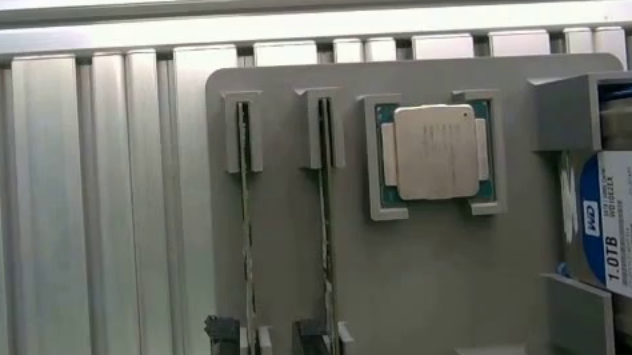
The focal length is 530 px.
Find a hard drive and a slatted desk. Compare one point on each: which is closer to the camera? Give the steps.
Hard drive: pixel (630, 227), depth ≈ 20.7 cm
Slatted desk: pixel (15, 242), depth ≈ 25.6 cm
Comparison: 20.7 < 25.6
Answer: hard drive
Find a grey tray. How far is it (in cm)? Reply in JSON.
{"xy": [427, 280], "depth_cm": 25.1}
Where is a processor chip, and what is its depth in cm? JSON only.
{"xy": [439, 152], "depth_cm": 24.0}
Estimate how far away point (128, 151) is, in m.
0.258
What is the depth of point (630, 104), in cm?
20.6
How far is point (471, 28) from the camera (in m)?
0.265
